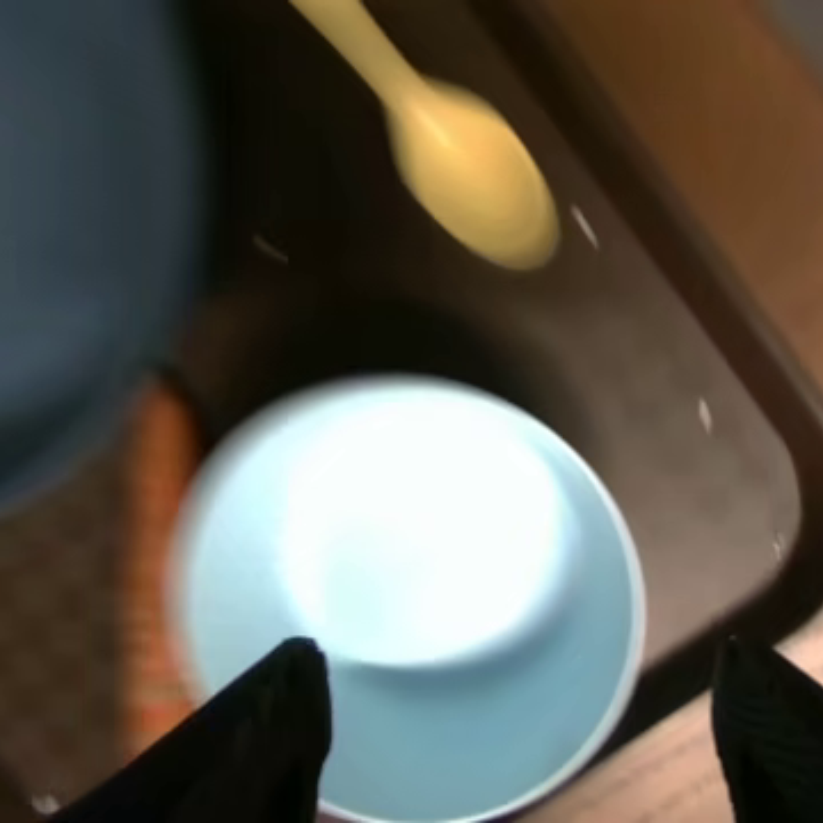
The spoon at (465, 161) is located 15.6 centimetres from the end effector's fingertips.
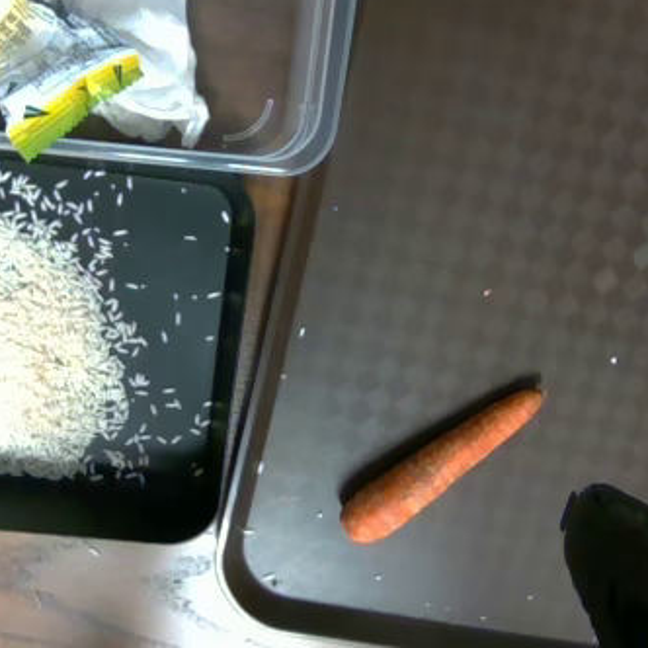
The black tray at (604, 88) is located 32.5 centimetres from the end effector's fingertips.
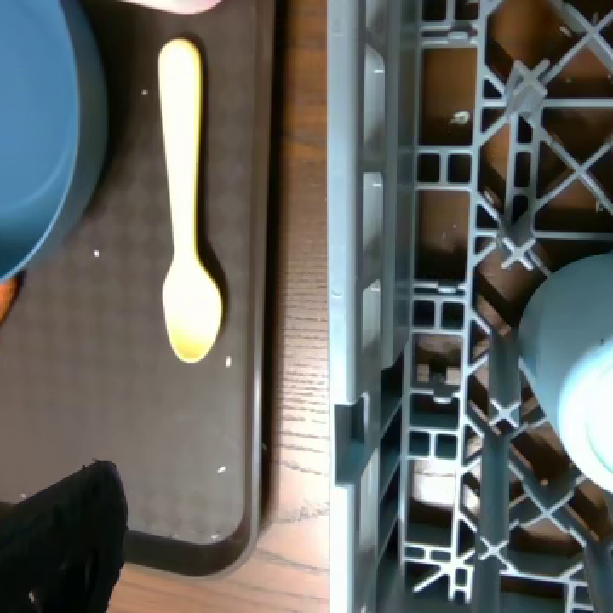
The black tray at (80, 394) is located 29.3 centimetres from the end effector's fingertips.
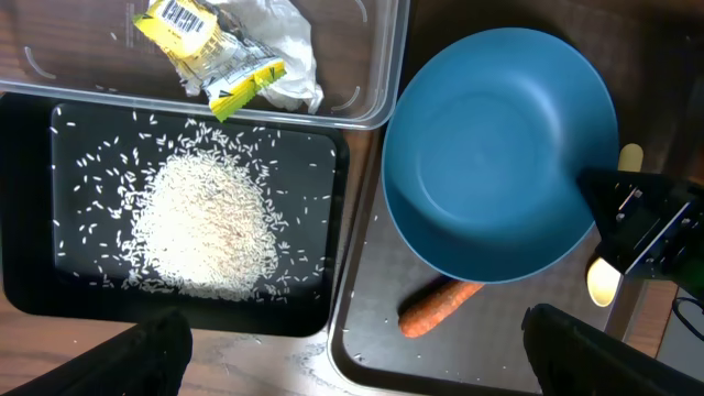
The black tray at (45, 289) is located 36.1 centimetres from the end effector's fingertips.
